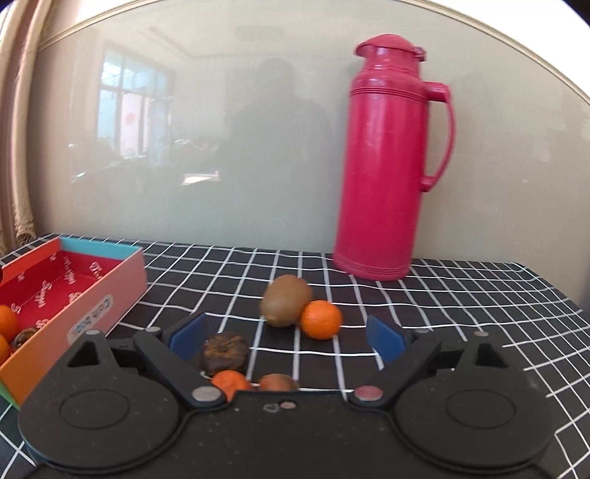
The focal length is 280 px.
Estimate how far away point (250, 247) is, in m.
0.519
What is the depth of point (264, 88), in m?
0.424
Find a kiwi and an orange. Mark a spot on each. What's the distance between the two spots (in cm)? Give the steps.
Kiwi: pixel (287, 306), depth ≈ 26.2 cm
Orange: pixel (320, 318), depth ≈ 25.2 cm
Offset in the image plane ≈ 3.4 cm
Depth offset = 26.2 - 25.2 = 1.0 cm
Distance = √(offset in the image plane² + depth offset²) = √(3.4² + 1.0²) = 3.5 cm
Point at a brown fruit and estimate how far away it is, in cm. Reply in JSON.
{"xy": [277, 382], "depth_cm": 17.2}
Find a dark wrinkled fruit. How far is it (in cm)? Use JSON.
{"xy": [224, 351], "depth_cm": 20.4}
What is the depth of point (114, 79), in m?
0.412
